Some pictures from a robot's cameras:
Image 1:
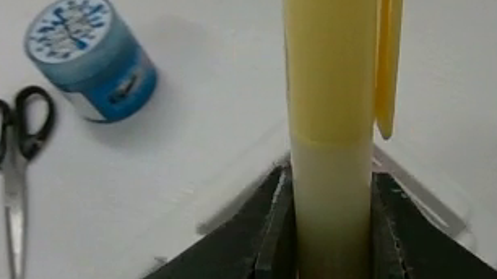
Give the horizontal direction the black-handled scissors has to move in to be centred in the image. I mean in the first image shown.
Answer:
Right.
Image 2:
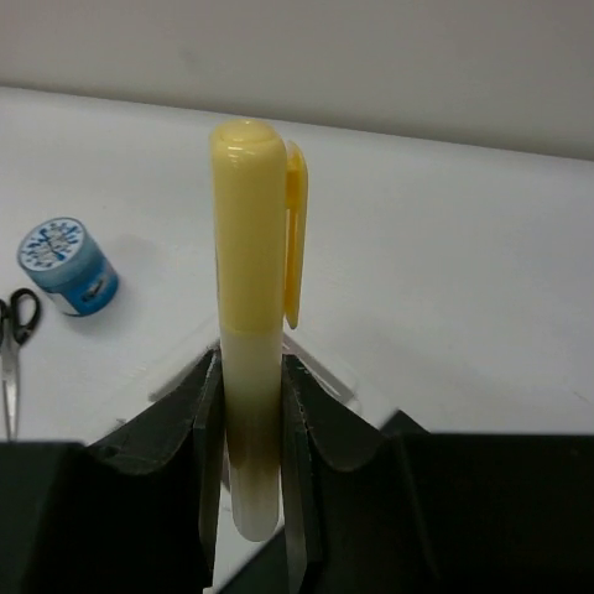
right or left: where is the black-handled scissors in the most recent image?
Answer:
Left.
